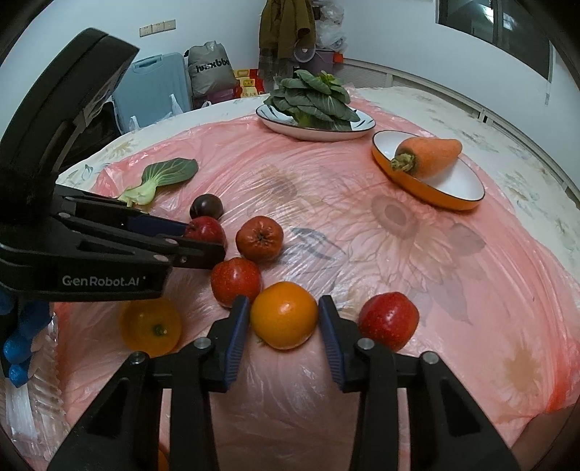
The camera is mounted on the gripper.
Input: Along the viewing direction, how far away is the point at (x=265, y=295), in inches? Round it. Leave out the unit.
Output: 4
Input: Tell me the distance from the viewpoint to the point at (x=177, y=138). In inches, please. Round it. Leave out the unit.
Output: 11
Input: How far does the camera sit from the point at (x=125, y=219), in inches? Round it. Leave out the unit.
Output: 5
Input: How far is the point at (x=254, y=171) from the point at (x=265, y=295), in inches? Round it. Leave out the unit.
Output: 5
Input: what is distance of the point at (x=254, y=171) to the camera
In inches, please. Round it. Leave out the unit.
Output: 8
